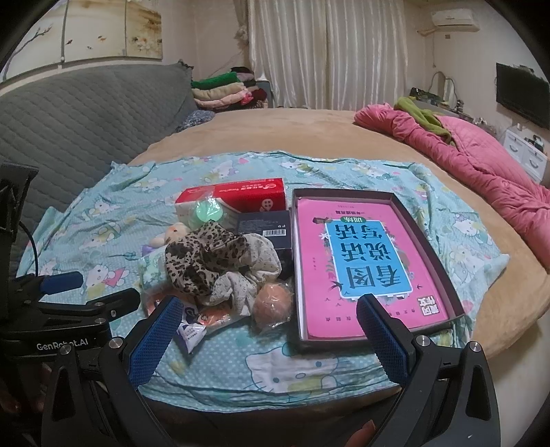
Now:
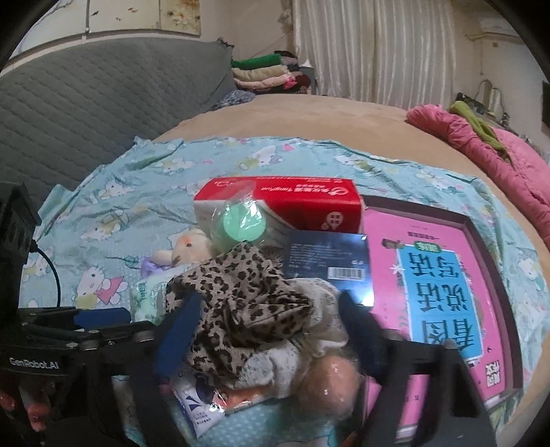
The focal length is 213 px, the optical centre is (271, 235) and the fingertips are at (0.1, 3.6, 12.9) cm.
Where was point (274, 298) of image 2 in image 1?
[225, 238]
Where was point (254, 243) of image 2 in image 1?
[216, 221]
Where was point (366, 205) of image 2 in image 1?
[299, 196]
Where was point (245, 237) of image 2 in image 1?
[210, 218]
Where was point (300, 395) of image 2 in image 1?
[253, 312]
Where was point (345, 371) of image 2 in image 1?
[278, 289]
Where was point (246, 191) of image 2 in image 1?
[209, 193]
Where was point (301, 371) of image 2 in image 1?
[252, 296]
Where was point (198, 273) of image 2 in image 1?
[184, 239]
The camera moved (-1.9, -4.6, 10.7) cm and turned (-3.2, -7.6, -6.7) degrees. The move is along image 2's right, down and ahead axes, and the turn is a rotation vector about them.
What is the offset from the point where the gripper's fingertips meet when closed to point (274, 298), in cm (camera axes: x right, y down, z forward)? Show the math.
Same point in image 1: (225, 238)
Lens distortion: small
Corrected for the turn = (225, 238) rotated by (3.2, 7.6, 6.7) degrees = (254, 223)
Disparity in y = 223 − 298 = -75 px
Pixels from centre = 223 − 235 = -12 px
Depth = (focal length × move down − pixels from centre × move ahead) / disparity = (213 × (-4.6) − (-12) × 10.7) / (-75) = (-979.8 − (-128.4)) / (-75) = -851.4 / (-75) = 11.4 cm
Right of the camera = (x − centre x) × depth / focal length = (274 − 271) × 11.4 / 213 = 0.2 cm
Down from the camera = (y − centre y) × depth / focal length = (298 − 235) × 11.4 / 213 = 3.4 cm
Offset = (right, down, depth) − fingertips = (0.2, 3.4, 11.4) − (0.1, 3.6, 12.9) = (0.1, -0.2, -1.5) cm
Between the fingers? yes
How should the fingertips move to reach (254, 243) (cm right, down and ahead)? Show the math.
Same point in image 1: (216, 221)
Lens distortion: small
Corrected for the turn = (216, 221) rotated by (3.2, 7.6, 6.7) degrees = (248, 205)
Disparity in y = 205 − 243 = -38 px
Pixels from centre = 205 − 235 = -30 px
Depth = (focal length × move down − pixels from centre × move ahead) / disparity = (213 × (-4.6) − (-30) × 10.7) / (-38) = (-979.8 − (-321)) / (-38) = -658.8 / (-38) = 17.3 cm
Right of the camera = (x − centre x) × depth / focal length = (254 − 271) × 17.3 / 213 = -1.4 cm
Down from the camera = (y − centre y) × depth / focal length = (243 − 235) × 17.3 / 213 = 0.6 cm
Offset = (right, down, depth) − fingertips = (-1.4, 0.6, 17.3) − (0.1, 3.6, 12.9) = (-1.5, -3.0, 4.4) cm
Between the fingers? no
